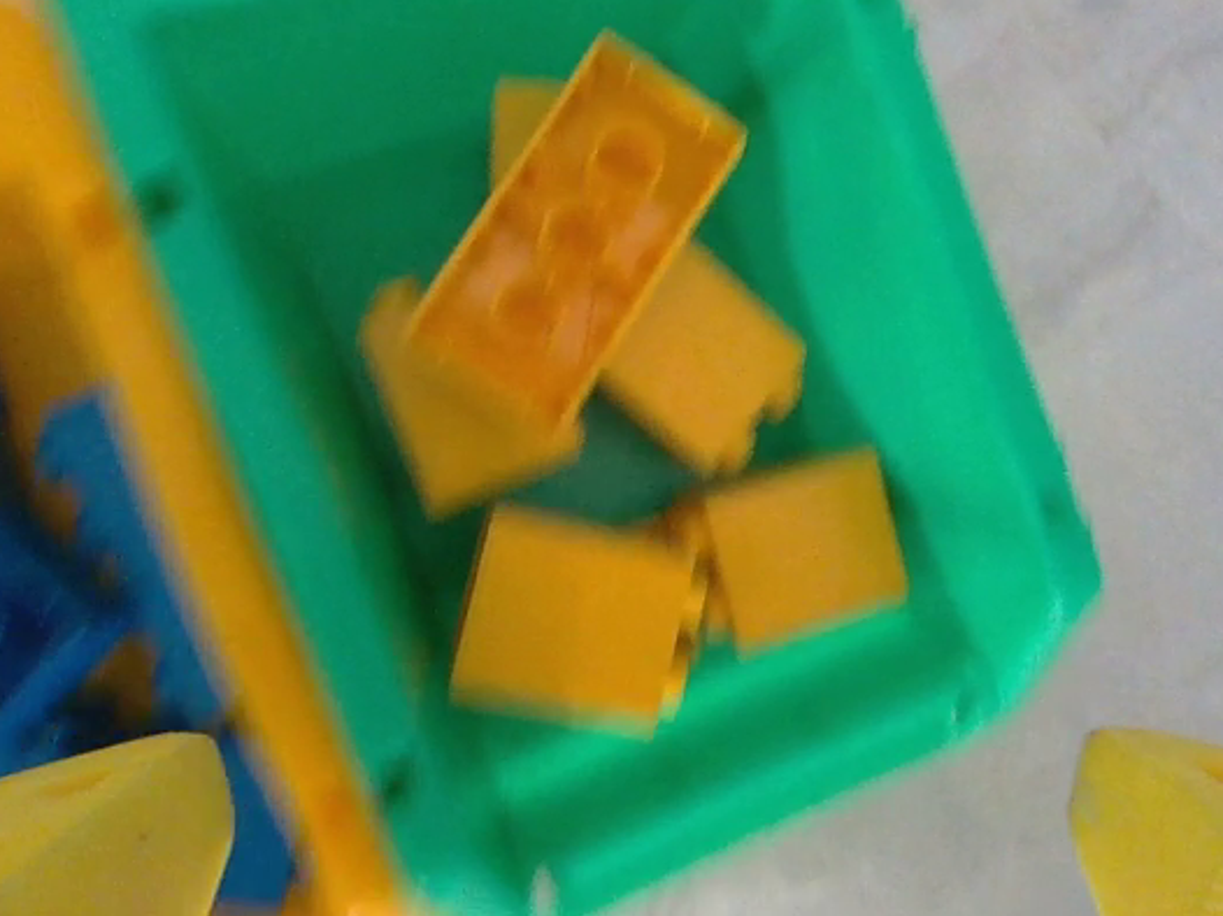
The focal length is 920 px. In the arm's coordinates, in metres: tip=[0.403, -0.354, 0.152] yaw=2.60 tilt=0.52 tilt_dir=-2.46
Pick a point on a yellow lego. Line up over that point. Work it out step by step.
Yellow lego: at (538, 294)
Spot straight below the gripper: (565, 645)
Offset right in the picture: about -0.006 m
Offset up in the picture: about 0.062 m
Picture right, in the arm's axes = (cos(yaw), sin(yaw)) = (cos(2.60), sin(2.60)) = (-0.857, 0.516)
Picture up, in the arm's axes = (-sin(yaw), cos(yaw)) = (-0.516, -0.857)
Move = offset right * picture right + offset up * picture up = -0.006 * (-0.857, 0.516) + 0.062 * (-0.516, -0.857) = (-0.027, -0.056) m
Target = tip + move = (0.403, -0.354) + (-0.027, -0.056) = (0.376, -0.410) m
Distance to move = sqrt((-0.027)^2 + (-0.056)^2) = 0.062 m
Lined up already (within 0.02 m)? 0.062 >= 0.02, so no
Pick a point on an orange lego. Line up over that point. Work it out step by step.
Orange lego: at (463, 454)
Spot straight below the gripper: (565, 645)
Offset right in the picture: about -0.018 m
Offset up in the picture: about 0.035 m
Picture right, in the arm's axes = (cos(yaw), sin(yaw)) = (cos(2.60), sin(2.60)) = (-0.857, 0.516)
Picture up, in the arm's axes = (-sin(yaw), cos(yaw)) = (-0.516, -0.857)
Move = offset right * picture right + offset up * picture up = -0.018 * (-0.857, 0.516) + 0.035 * (-0.516, -0.857) = (-0.003, -0.039) m
Target = tip + move = (0.403, -0.354) + (-0.003, -0.039) = (0.400, -0.393) m
Distance to move = sqrt((-0.003)^2 + (-0.039)^2) = 0.039 m
Lined up already (within 0.02 m)? 0.039 >= 0.02, so no
